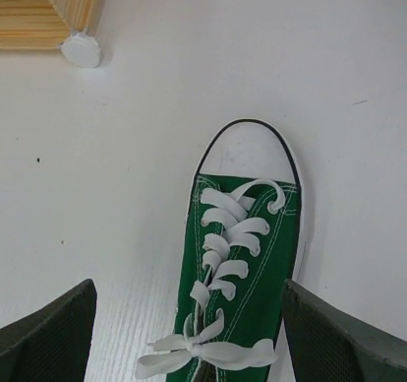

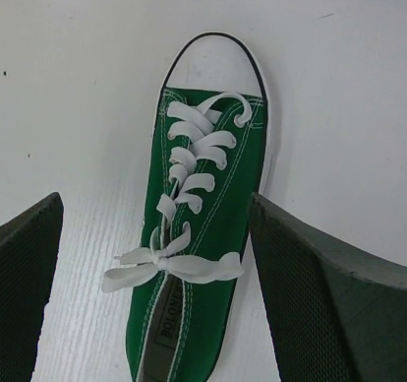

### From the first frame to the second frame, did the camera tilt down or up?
down

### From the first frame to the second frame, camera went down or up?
down

